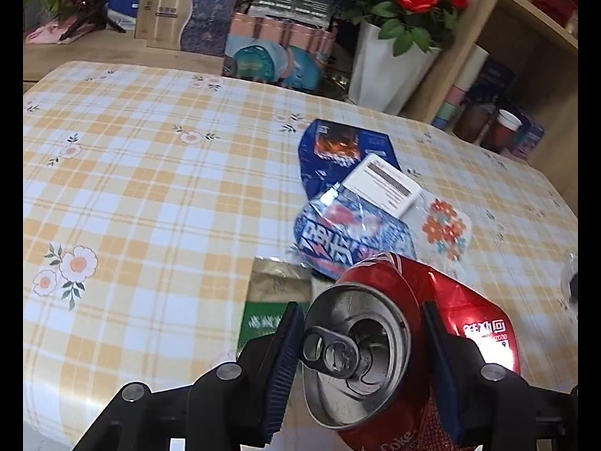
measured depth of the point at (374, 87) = 63 cm
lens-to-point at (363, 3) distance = 51 cm
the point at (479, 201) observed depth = 50 cm
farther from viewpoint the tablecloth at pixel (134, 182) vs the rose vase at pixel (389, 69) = the rose vase
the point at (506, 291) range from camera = 36 cm
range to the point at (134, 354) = 22 cm
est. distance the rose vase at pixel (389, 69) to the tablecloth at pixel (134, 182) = 50 cm
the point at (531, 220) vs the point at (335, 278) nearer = the point at (335, 278)
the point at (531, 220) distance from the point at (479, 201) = 13 cm
